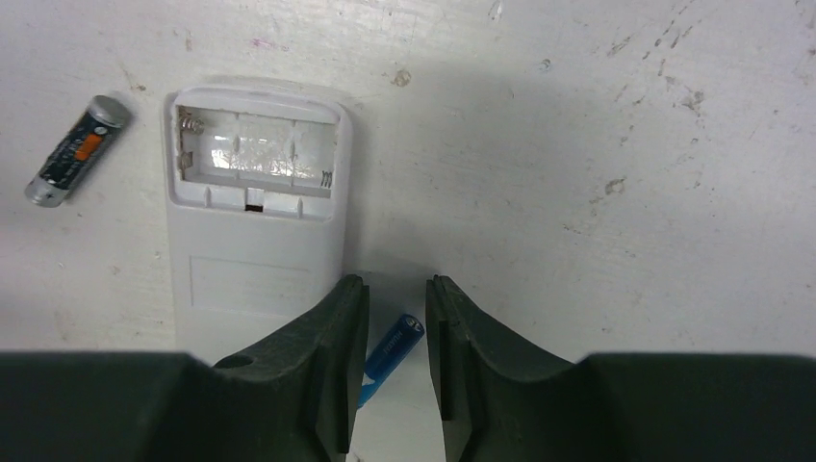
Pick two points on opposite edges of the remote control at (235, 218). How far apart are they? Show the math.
Actual size ≈ 5.4 cm
Endpoints: (167, 222), (346, 212)
Size in pixels = sqrt((346 - 167)^2 + (222 - 212)^2) = 179 px
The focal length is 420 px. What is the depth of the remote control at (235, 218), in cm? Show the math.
Distance from the camera = focal length * actual size / size in pixels = 420 * 5.4 / 179 = 12.7 cm
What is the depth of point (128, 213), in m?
0.142
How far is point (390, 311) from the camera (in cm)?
15.4
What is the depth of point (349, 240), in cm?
14.5
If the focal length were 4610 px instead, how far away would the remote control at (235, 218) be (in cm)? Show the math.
Distance from the camera = focal length * actual size / size in pixels = 4610 * 5.4 / 179 = 139.1 cm
